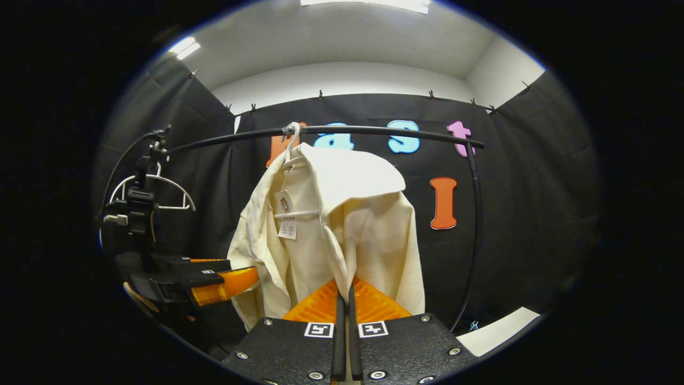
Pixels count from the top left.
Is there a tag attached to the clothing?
Yes, there is.
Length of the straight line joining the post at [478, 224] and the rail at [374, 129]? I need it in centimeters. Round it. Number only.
35
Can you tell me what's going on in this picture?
A robot gripper with orange fingers is at a cream garment hanging from a black rail, with another orange-tipped gripper at the left and colorful letters on dark curtains behind.
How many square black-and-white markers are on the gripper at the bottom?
Two
